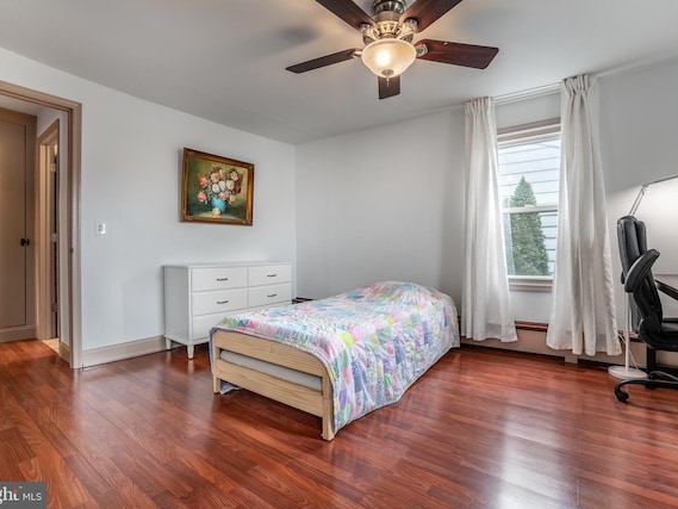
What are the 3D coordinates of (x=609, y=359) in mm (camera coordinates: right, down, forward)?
(2216, 858, 2689)

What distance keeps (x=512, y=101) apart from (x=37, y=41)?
3.74 meters

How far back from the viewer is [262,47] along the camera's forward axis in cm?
232

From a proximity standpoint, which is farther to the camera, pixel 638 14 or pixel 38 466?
pixel 638 14

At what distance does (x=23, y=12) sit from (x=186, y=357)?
8.71 ft

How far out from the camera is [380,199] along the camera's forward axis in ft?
12.6

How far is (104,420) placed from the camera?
76.0 inches

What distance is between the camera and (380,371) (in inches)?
80.2

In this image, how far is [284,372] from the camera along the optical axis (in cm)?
194

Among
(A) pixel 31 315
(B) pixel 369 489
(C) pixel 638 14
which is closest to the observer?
(B) pixel 369 489

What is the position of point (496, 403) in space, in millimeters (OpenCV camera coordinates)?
(994, 939, 2087)

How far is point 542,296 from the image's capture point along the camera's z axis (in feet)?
9.88

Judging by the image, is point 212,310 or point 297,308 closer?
point 297,308

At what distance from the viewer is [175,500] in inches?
51.3

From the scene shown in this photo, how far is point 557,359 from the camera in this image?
2.89 metres

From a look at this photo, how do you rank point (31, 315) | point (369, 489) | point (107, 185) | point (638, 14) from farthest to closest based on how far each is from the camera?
point (31, 315) → point (107, 185) → point (638, 14) → point (369, 489)

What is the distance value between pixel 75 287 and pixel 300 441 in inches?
91.4

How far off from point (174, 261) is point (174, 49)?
6.23 ft

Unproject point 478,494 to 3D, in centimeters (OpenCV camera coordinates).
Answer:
(55, 94, 131)

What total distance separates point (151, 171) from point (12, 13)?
1.38m

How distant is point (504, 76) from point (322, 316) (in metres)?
2.43

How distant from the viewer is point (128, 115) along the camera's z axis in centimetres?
306

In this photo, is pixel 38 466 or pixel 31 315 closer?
pixel 38 466
